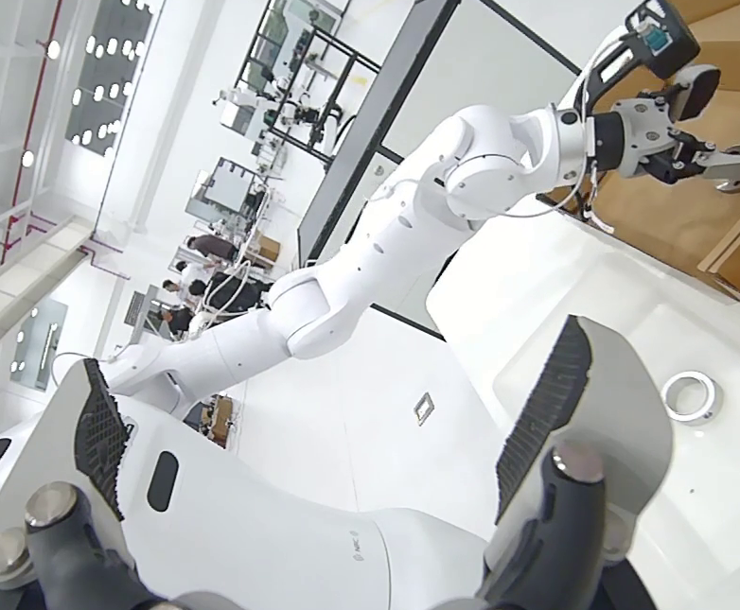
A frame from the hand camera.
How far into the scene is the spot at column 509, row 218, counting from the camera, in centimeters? Approx. 85.5 centimeters.
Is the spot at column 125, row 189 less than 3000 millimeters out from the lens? Nope.
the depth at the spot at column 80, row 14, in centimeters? Approx. 472.3 centimeters.
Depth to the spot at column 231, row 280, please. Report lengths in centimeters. Approx. 362.6 centimeters.
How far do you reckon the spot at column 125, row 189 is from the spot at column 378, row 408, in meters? Approx. 4.555 meters.
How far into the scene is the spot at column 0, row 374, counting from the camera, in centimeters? Approx. 526.7 centimeters.
